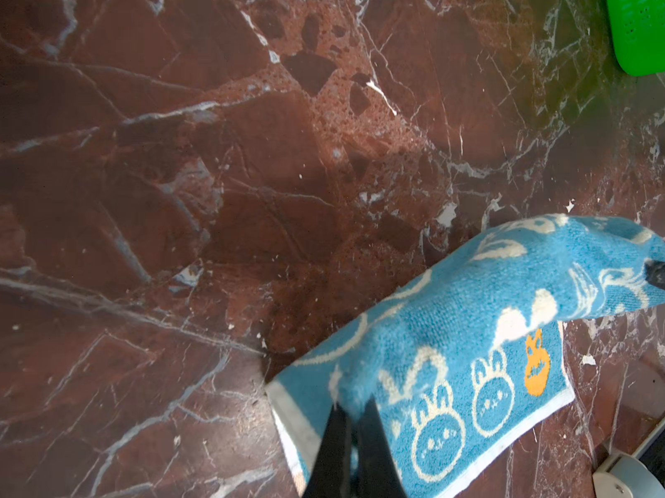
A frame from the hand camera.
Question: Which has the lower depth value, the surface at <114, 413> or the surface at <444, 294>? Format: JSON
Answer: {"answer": "surface at <444, 294>"}

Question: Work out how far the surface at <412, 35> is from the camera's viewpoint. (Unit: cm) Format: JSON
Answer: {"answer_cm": 18.9}

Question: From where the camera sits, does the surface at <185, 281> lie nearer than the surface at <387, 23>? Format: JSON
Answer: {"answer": true}

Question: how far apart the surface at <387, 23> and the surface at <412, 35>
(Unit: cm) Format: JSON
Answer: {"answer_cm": 2.0}

